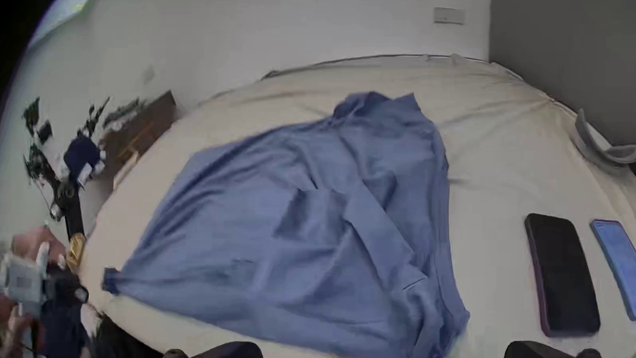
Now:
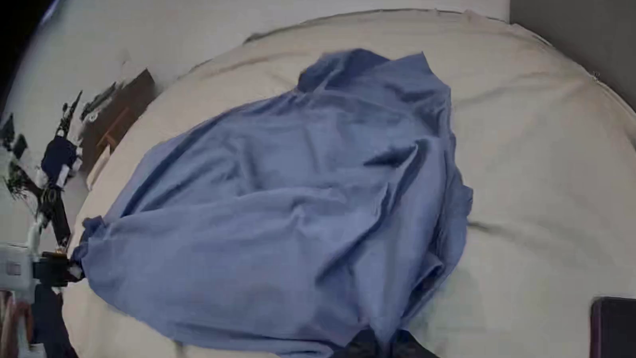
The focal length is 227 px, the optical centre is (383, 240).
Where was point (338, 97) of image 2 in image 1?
[363, 121]
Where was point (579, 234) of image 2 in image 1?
[515, 186]
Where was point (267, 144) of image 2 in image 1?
[319, 146]
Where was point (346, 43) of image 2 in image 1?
[358, 85]
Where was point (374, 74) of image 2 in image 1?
[382, 108]
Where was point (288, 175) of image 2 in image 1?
[338, 161]
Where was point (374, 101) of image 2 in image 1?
[386, 124]
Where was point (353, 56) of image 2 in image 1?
[369, 96]
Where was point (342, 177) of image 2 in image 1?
[372, 160]
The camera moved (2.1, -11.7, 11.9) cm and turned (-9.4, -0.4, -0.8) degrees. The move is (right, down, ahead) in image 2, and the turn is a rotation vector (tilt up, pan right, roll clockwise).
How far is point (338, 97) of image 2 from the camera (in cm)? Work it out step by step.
Same point in image 1: (363, 121)
Lens distortion: too large to triangulate
Estimated depth ≈ 22.5 cm
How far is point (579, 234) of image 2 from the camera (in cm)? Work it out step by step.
Same point in image 1: (515, 186)
Lens distortion: too large to triangulate
Estimated depth ≈ 15.2 cm
